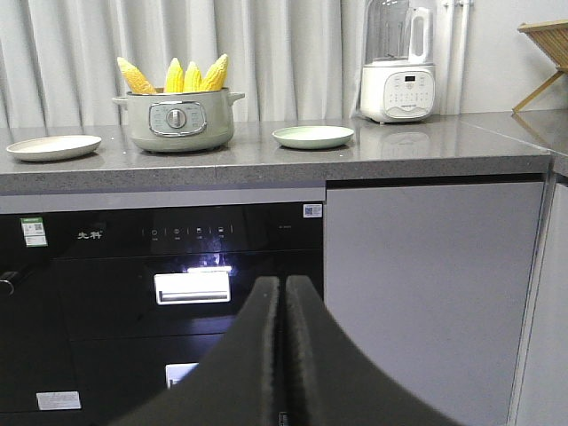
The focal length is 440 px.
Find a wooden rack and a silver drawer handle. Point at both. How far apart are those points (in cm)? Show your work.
Wooden rack: at (545, 43), depth ≈ 132.5 cm
Silver drawer handle: at (191, 287), depth ≈ 98.1 cm
Difference across the image ≈ 118.9 cm
Depth difference = 132.5 - 98.1 = 34.4 cm
Distance = sqrt(difference across the image^2 + depth difference^2) = sqrt(118.9^2 + 34.4^2) = 123.8 cm
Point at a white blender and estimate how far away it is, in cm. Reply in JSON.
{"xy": [398, 67], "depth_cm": 125.4}
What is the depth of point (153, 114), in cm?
93.7
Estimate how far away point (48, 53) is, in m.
1.405
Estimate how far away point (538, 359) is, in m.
0.989
